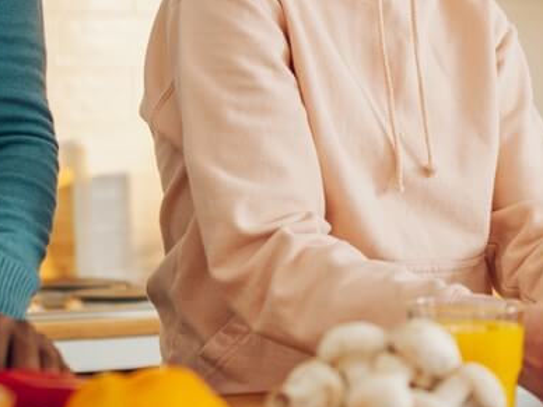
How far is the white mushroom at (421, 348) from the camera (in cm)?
85.3
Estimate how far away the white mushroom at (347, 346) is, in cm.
87.2
